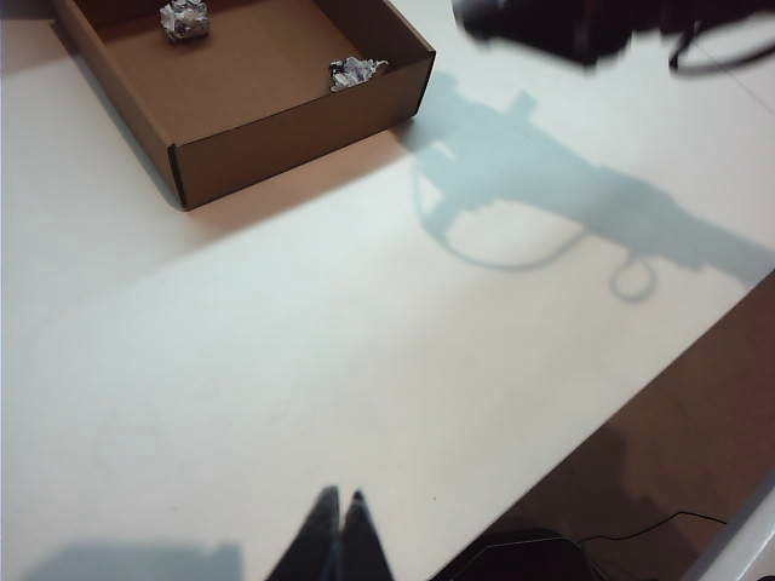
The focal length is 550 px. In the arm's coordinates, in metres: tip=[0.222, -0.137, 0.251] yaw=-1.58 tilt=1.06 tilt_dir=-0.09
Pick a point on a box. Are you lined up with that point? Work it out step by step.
Box: at (230, 108)
Where the gripper would land if lowered straight down: below the picture
Gap right in the picture: about -0.096 m
Gap up in the picture: about 0.322 m
Picture right, in the arm's axes = (cos(yaw), sin(yaw)) = (cos(-1.58), sin(-1.58)) = (-0.009, -1.000)
Picture up, in the arm's axes = (-sin(yaw), cos(yaw)) = (1.000, -0.009)
Move = gap right * picture right + gap up * picture up = -0.096 * (-0.009, -1.000) + 0.322 * (1.000, -0.009) = (0.323, 0.093) m
Target = tip + move = (0.222, -0.137) + (0.323, 0.093) = (0.545, -0.044) m
Length of the move = sqrt(0.323^2 + 0.093^2) = 0.336 m
Lined up (within 0.02 m)? 0.336 >= 0.02, so no
